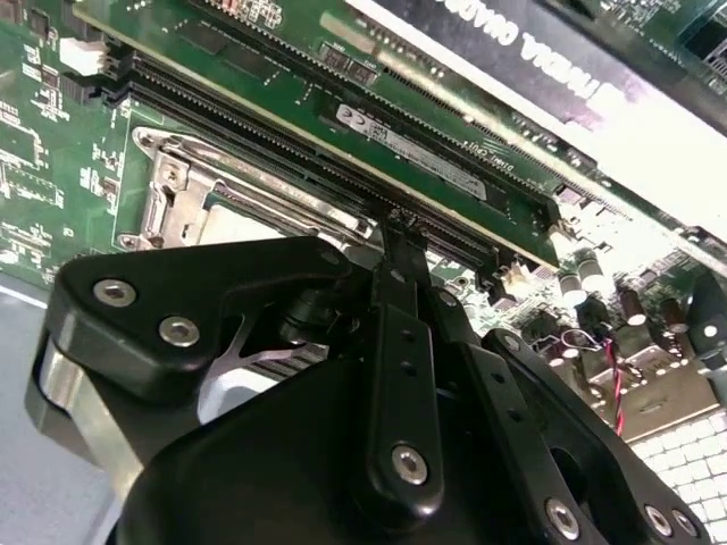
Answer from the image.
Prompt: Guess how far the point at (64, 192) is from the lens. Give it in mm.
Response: approximately 176 millimetres

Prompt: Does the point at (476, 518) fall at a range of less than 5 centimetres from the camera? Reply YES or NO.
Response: NO

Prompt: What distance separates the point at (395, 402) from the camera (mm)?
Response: approximately 73 millimetres

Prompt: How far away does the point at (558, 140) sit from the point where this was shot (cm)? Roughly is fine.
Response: approximately 6 centimetres

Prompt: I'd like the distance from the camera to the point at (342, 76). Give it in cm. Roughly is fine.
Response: approximately 13 centimetres

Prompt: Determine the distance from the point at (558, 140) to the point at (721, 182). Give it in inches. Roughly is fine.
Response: approximately 1 inch

